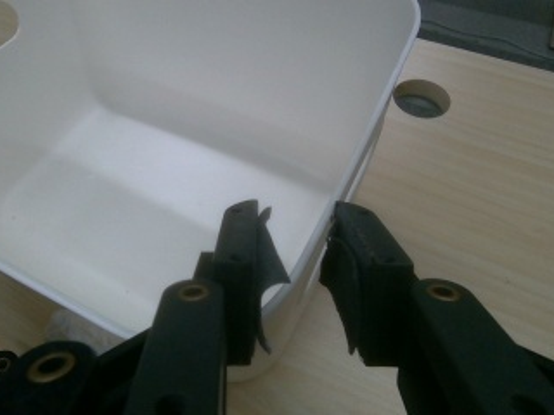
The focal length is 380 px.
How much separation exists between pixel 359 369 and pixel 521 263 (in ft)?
0.436

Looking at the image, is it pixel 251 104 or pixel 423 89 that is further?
pixel 423 89

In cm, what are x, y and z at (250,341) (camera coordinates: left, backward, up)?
(0.5, -7.6, -2.7)

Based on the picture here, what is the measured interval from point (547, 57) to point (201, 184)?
1.501m

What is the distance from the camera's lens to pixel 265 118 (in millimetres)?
272

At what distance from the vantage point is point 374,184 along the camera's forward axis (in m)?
0.289

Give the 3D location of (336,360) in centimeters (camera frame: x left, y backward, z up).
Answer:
(-3.5, -22.3, -9.0)

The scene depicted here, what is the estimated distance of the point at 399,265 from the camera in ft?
0.239

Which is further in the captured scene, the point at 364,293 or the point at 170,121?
the point at 170,121

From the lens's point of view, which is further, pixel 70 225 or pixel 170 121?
pixel 170 121

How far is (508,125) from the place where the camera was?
31.8 centimetres

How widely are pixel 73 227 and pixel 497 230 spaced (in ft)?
0.986

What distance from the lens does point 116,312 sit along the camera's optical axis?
0.767 feet

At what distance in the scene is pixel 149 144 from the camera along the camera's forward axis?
303 millimetres

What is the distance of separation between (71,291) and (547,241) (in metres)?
0.323

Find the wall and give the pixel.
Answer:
(319,251)

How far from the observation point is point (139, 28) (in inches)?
10.28

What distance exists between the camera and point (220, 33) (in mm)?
240
